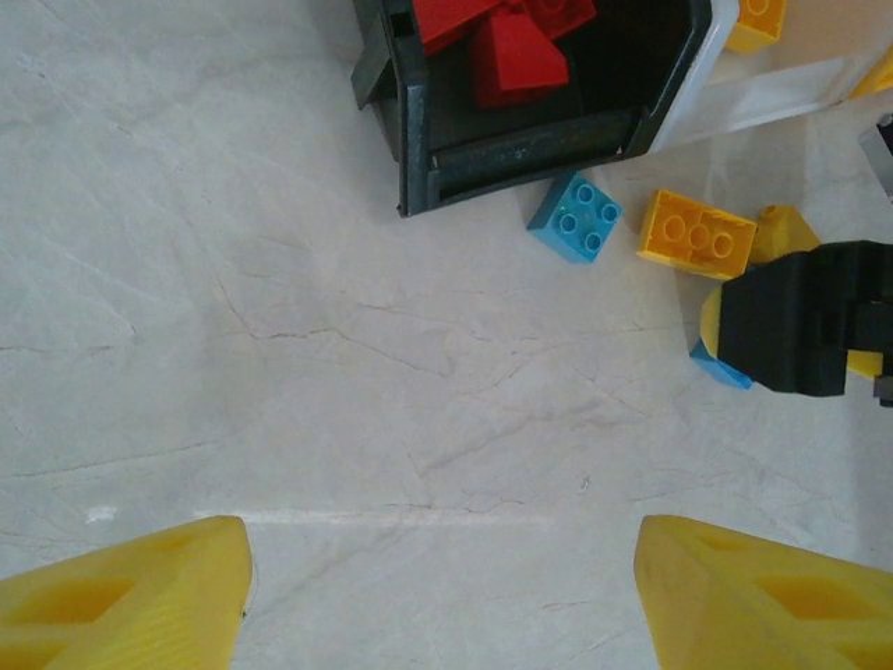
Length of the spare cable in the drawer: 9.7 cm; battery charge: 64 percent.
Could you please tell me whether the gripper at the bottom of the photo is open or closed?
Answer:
It is open
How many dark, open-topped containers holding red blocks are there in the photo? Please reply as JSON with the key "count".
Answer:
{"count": 1}
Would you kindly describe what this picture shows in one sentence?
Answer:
Two yellow gripper fingers reach over a pale, veined surface, with a black container of red blocks, a white container with yellow blocks, some loose blue and yellow blocks, and part of a black and yellow device nearby.
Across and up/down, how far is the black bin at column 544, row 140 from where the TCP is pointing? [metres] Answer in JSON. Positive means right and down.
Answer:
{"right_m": 0.043, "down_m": -0.047}
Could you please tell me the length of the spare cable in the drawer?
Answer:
9.7 cm
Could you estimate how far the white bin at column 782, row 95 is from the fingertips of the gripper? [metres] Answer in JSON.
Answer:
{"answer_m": 0.276}
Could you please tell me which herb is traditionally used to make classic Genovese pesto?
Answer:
Basil
